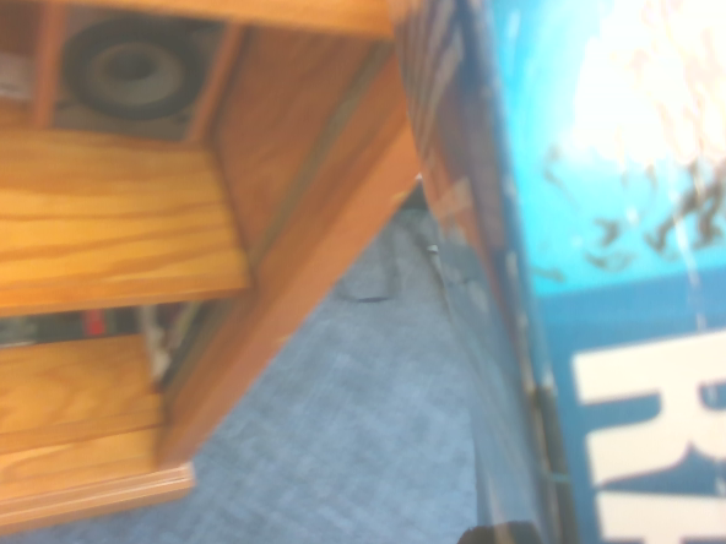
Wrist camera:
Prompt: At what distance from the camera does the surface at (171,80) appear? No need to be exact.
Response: 635 millimeters

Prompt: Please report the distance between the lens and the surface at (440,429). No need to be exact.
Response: 1324 millimeters

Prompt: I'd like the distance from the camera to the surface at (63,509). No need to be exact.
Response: 883 millimeters

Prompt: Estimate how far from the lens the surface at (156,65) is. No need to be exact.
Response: 619 millimeters

